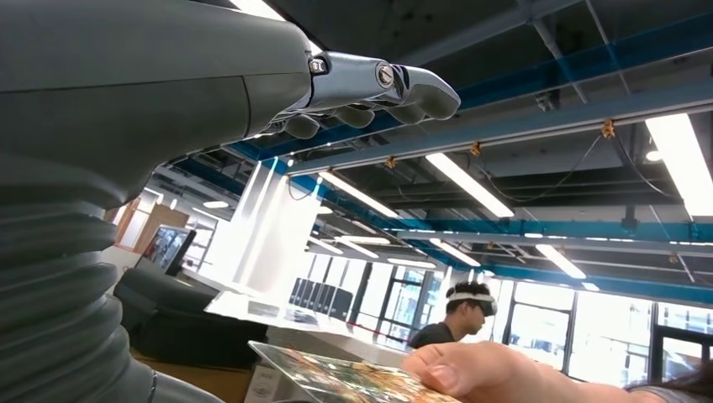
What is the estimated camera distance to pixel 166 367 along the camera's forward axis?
23.57 inches

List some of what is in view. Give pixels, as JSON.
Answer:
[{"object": "card", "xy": [340, 380]}]
